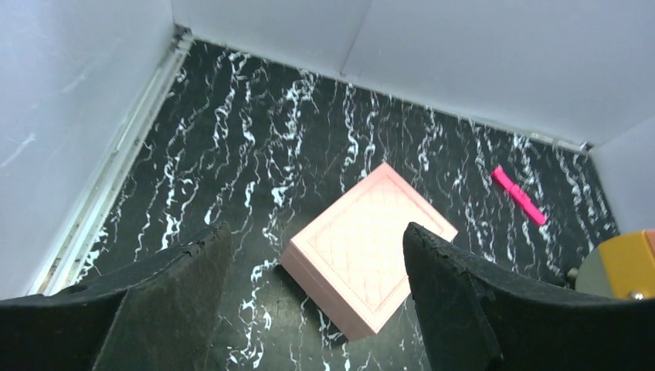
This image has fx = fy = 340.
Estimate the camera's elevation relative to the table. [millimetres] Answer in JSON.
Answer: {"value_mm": 547}
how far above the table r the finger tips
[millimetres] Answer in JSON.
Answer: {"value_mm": 412}
